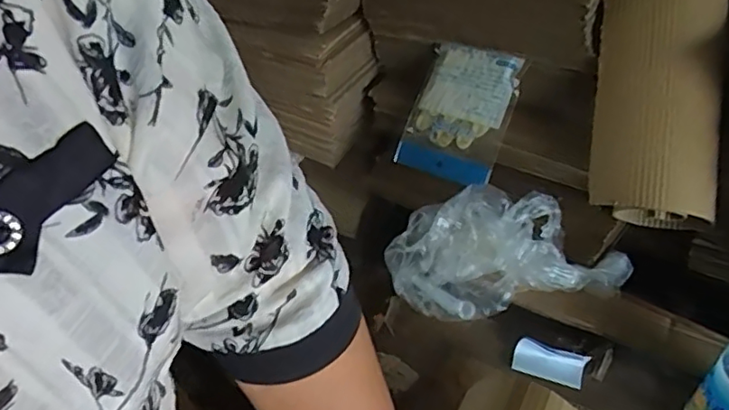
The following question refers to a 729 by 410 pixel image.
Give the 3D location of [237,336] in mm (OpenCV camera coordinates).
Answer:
(-72, 74, 335)

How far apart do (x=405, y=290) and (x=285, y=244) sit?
45.9 cm

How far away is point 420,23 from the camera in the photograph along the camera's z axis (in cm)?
85.0

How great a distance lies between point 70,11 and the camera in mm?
178

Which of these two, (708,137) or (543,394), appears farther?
(708,137)

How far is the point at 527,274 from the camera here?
696mm

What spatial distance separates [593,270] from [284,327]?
46.2cm

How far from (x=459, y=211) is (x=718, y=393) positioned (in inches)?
11.97

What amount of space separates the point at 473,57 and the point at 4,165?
2.221 feet

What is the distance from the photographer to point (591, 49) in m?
0.700

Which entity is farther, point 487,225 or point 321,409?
point 487,225

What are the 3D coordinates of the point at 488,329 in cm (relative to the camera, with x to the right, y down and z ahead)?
(14.7, 14.8, 71.5)

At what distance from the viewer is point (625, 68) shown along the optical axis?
75.8 centimetres

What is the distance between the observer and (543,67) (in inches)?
29.08

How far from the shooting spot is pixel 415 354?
731 mm

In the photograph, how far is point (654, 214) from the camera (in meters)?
0.669

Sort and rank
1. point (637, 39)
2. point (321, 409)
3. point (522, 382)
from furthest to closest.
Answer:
point (637, 39) → point (522, 382) → point (321, 409)

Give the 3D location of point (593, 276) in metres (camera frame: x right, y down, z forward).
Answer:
(0.259, 0.081, 0.680)

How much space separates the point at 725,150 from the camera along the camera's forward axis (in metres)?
0.718

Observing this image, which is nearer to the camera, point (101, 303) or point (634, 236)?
point (101, 303)

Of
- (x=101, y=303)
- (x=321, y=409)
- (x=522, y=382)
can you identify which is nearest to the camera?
(x=101, y=303)

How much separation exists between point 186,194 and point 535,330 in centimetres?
57.1

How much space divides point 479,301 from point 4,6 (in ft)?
2.081
